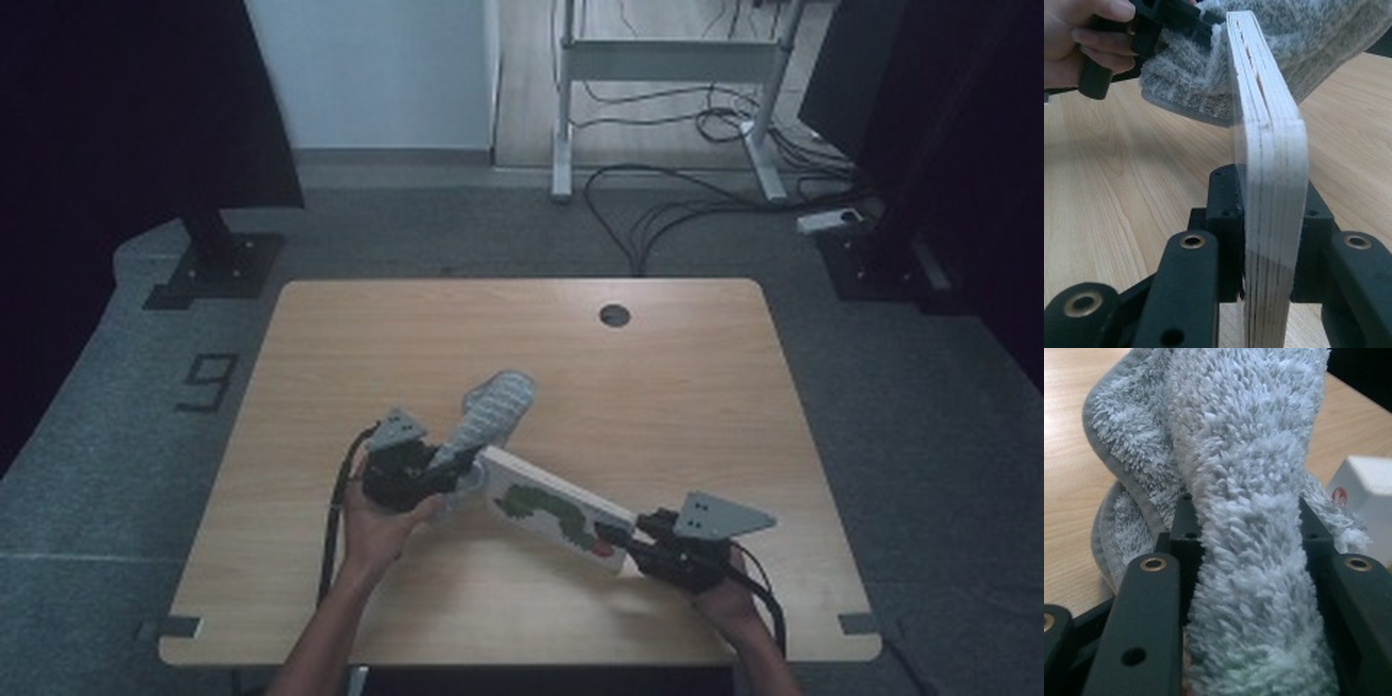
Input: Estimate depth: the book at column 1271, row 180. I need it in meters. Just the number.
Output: 0.054
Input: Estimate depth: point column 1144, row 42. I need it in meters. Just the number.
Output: 0.239
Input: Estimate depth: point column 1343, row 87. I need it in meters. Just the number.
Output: 0.438
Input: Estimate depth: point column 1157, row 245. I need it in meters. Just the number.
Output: 0.211
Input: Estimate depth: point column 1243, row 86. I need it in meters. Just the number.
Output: 0.068
